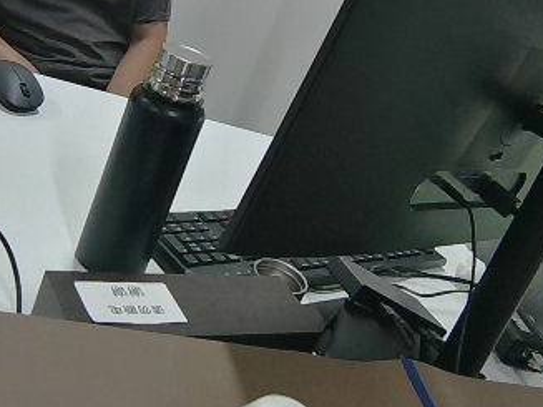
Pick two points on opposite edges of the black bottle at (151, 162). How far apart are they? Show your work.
Real span ≈ 6.7 cm
Opposite edges: (111, 148), (181, 174)
Span in pixels = sqrt((181 - 111)^2 + (174 - 148)^2) = 75 px
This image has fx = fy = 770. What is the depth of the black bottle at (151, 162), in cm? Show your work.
Depth = focal length * real span / span in pixels = 770 * 6.7 / 75 = 68.8 cm
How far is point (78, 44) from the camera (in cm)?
152.6
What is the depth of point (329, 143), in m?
0.556
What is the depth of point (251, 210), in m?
0.556
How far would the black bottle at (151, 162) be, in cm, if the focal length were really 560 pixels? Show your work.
Depth = focal length * real span / span in pixels = 560 * 6.7 / 75 = 50.0 cm
